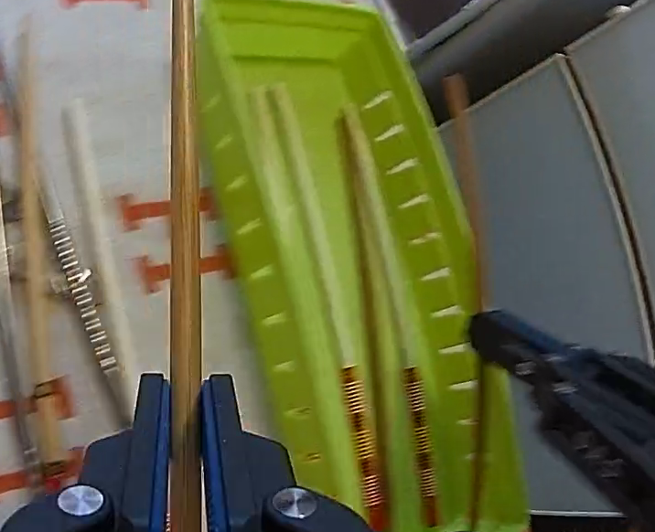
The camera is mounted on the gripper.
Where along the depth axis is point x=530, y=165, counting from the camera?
25.7 inches.
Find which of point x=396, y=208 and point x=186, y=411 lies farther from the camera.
Point x=396, y=208 is the more distant one.
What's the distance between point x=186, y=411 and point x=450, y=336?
That's roughly 8.1 inches.
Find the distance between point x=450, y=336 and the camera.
Point x=450, y=336 sits about 11.5 inches away.
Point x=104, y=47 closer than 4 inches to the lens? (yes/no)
no
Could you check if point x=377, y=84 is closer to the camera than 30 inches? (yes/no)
yes
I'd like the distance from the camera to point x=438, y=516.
Looks like 11.4 inches.
